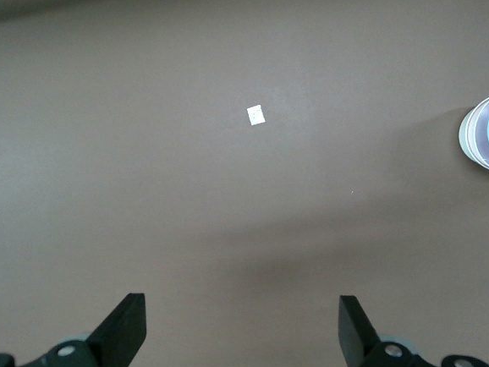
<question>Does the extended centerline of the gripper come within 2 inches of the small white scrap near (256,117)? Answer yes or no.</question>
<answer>no</answer>
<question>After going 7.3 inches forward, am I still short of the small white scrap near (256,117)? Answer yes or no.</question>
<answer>yes</answer>
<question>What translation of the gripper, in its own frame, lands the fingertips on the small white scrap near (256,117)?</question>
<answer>left 0.1 inches / up 5.1 inches / forward 16.0 inches</answer>
